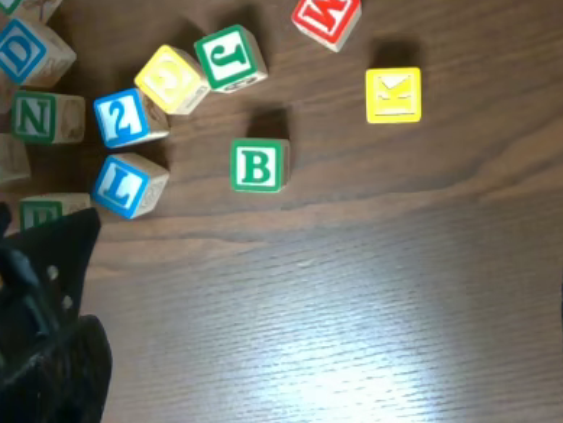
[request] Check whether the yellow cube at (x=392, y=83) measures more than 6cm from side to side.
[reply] No.
